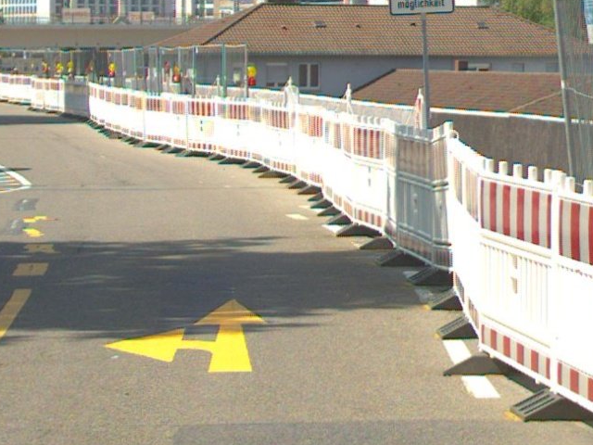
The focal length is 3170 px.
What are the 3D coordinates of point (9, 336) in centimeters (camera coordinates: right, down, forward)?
(-174, 68, 1940)

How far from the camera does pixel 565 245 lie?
14705 millimetres

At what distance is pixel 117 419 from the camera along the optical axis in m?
14.9

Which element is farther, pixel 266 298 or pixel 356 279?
pixel 356 279

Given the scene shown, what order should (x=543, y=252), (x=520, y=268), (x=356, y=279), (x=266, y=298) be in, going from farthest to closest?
(x=356, y=279) > (x=266, y=298) > (x=520, y=268) > (x=543, y=252)

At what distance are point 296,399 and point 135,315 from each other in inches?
207

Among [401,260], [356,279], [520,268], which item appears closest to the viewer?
[520,268]

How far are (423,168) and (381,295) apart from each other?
9.68 ft

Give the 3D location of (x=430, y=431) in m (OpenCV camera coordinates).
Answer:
(0.60, 0.93, 14.15)

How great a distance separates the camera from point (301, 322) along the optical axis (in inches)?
784

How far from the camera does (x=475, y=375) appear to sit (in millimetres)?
16445

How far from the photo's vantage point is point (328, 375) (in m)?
16.8

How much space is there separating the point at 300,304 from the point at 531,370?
18.5 feet

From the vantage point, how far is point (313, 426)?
1440 cm

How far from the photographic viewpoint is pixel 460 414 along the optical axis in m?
14.7

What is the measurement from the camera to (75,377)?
1695 centimetres

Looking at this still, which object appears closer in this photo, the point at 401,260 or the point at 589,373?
the point at 589,373

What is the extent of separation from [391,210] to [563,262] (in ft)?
46.1

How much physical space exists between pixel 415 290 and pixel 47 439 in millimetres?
8829

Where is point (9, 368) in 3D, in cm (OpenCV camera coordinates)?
(-158, 80, 1763)

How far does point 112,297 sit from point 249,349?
4.11 metres

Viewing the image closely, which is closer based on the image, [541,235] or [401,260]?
[541,235]

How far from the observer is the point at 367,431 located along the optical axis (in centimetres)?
1424
